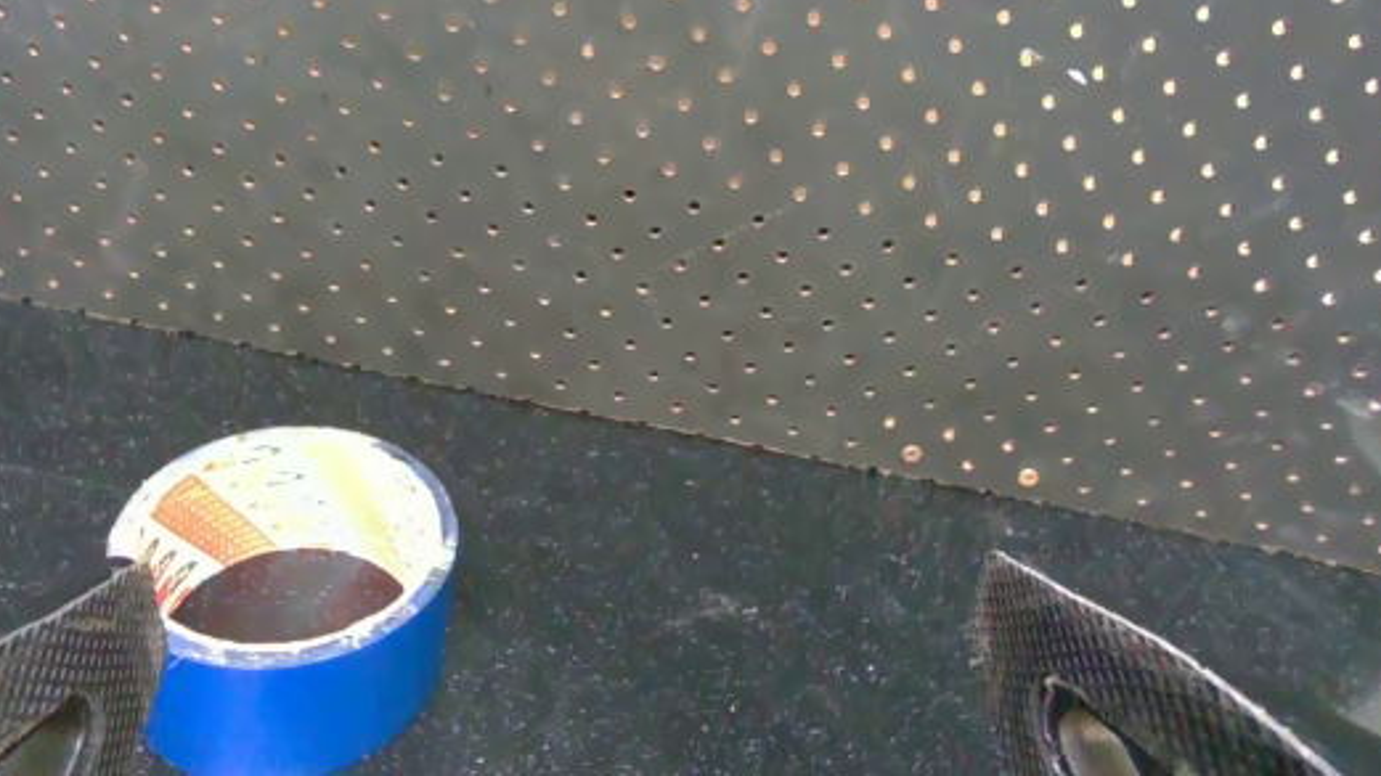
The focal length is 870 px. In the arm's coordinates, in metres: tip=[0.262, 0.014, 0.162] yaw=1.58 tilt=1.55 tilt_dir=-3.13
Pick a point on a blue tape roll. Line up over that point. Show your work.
Blue tape roll: at (269, 708)
Going straight down, the gripper lands: below the picture
Error right in the picture ≈ -0.055 m
Error up in the picture ≈ 0.064 m
Picture right, in the arm's axes = (cos(yaw), sin(yaw)) = (cos(1.58), sin(1.58)) = (-0.009, 1.000)
Picture up, in the arm's axes = (-sin(yaw), cos(yaw)) = (-1.000, -0.009)
Move = error right · picture right + error up · picture up = -0.055 · (-0.009, 1.000) + 0.064 · (-1.000, -0.009) = (-0.064, -0.056) m
Target = tip + move = (0.262, 0.014) + (-0.064, -0.056) = (0.198, -0.042) m
Length of the move = √((-0.064)² + (-0.056)²) = 0.085 m
Already lined up (within 0.02 m)? 0.085 ≥ 0.02, so no
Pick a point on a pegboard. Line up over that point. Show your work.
Pegboard: at (857, 154)
Going straight down, the gripper lands: below the picture
Error right in the picture ≈ 0.107 m
Error up in the picture ≈ 0.241 m
Picture right, in the arm's axes = (cos(yaw), sin(yaw)) = (cos(1.58), sin(1.58)) = (-0.009, 1.000)
Picture up, in the arm's axes = (-sin(yaw), cos(yaw)) = (-1.000, -0.009)
Move = error right · picture right + error up · picture up = 0.107 · (-0.009, 1.000) + 0.241 · (-1.000, -0.009) = (-0.242, 0.105) m
Target = tip + move = (0.262, 0.014) + (-0.242, 0.105) = (0.020, 0.119) m
Length of the move = √((-0.242)² + 0.105²) = 0.264 m
Already lined up (within 0.02 m)? 0.264 ≥ 0.02, so no
